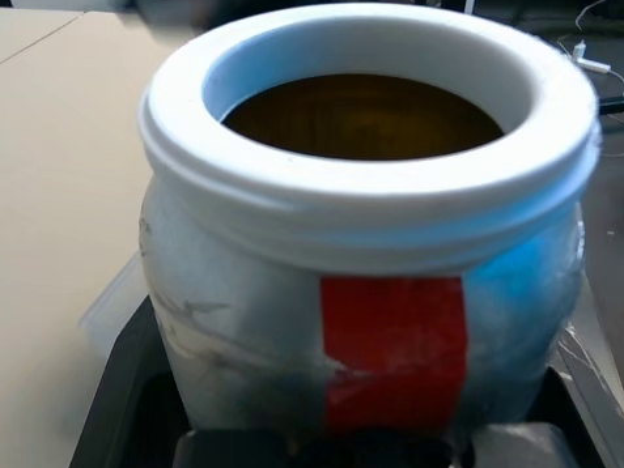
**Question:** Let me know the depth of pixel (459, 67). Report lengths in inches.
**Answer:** 3.2 in

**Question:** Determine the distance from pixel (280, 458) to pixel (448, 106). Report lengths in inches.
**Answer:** 2.4 in

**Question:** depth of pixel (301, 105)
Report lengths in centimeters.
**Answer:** 9.1 cm

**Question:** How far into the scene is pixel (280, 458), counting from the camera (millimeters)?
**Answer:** 61 mm

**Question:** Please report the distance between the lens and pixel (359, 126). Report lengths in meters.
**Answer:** 0.093 m

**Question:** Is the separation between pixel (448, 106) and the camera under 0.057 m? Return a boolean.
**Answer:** false

